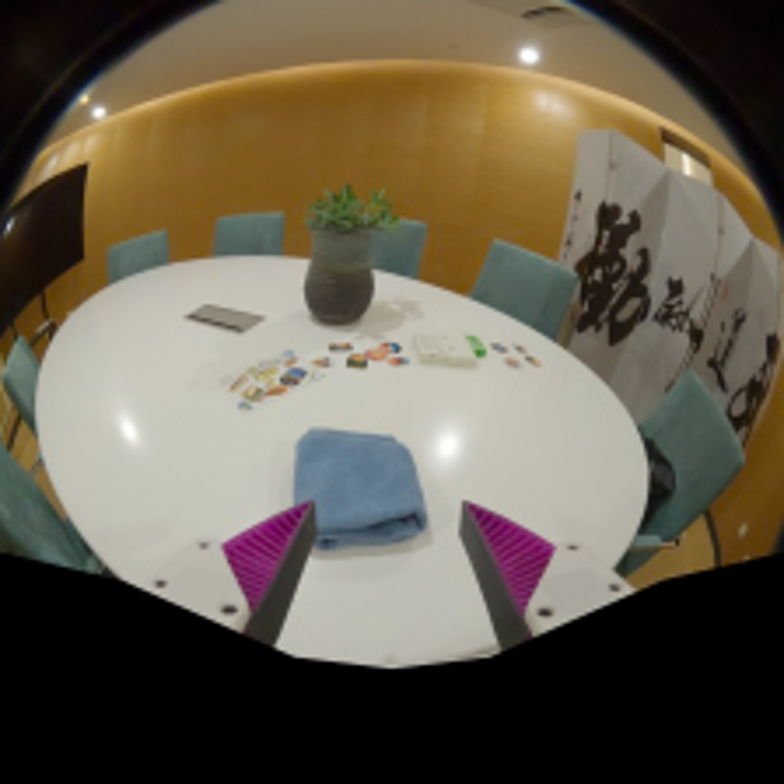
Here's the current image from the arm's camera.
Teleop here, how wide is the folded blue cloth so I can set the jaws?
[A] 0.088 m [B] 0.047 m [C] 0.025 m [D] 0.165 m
D
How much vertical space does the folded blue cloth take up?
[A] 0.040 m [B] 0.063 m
B
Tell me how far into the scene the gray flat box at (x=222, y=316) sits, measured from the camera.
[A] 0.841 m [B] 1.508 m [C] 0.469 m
A
